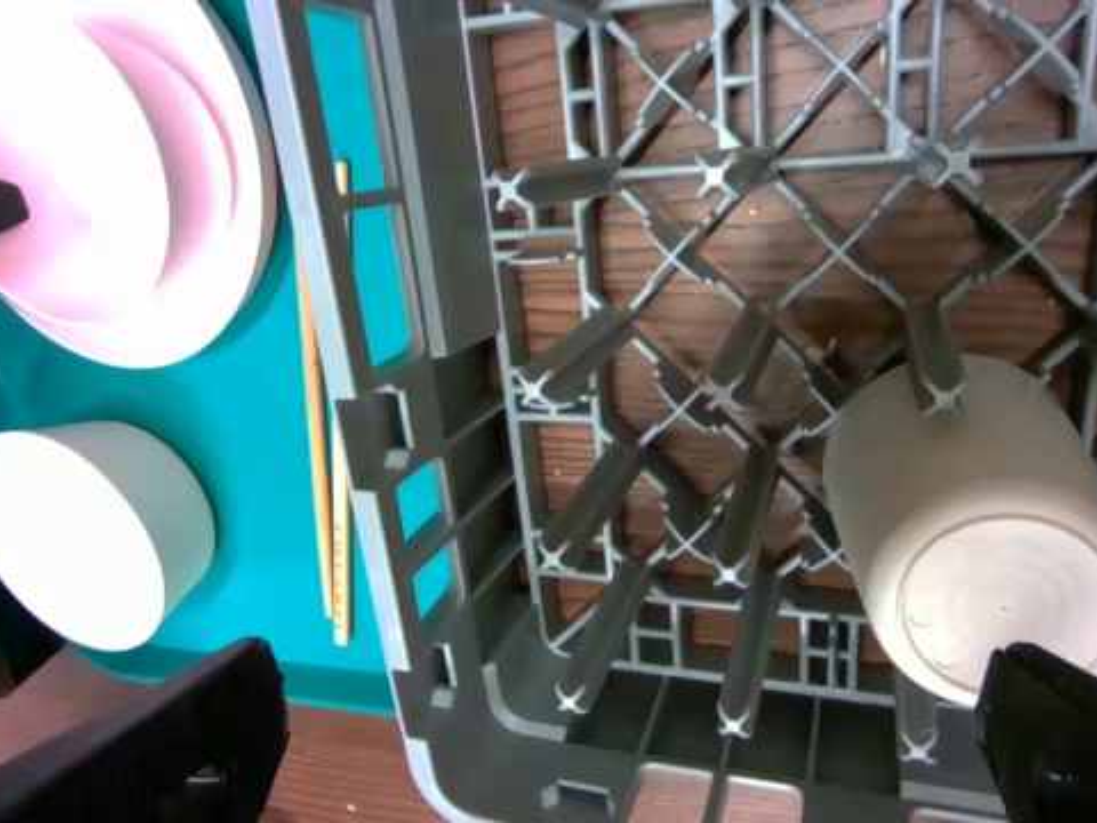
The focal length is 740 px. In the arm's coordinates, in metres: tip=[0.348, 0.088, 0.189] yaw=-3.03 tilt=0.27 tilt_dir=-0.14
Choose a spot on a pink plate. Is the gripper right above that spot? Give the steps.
Pink plate: at (28, 115)
Spot straight below the gripper: (742, 407)
Offset right in the picture ≈ -0.296 m
Offset up in the picture ≈ 0.072 m
Picture right, in the arm's axes = (cos(yaw), sin(yaw)) = (cos(-3.03), sin(-3.03)) = (-0.994, -0.111)
Picture up, in the arm's axes = (-sin(yaw), cos(yaw)) = (0.111, -0.994)
Move = offset right × picture right + offset up × picture up = -0.296 × (-0.994, -0.111) + 0.072 × (0.111, -0.994) = (0.302, -0.039) m
Target = tip + move = (0.348, 0.088) + (0.302, -0.039) = (0.650, 0.049) m
Length of the move = √(0.302² + (-0.039)²) = 0.305 m
Lined up (within 0.02 m)? 0.305 ≥ 0.02, so no
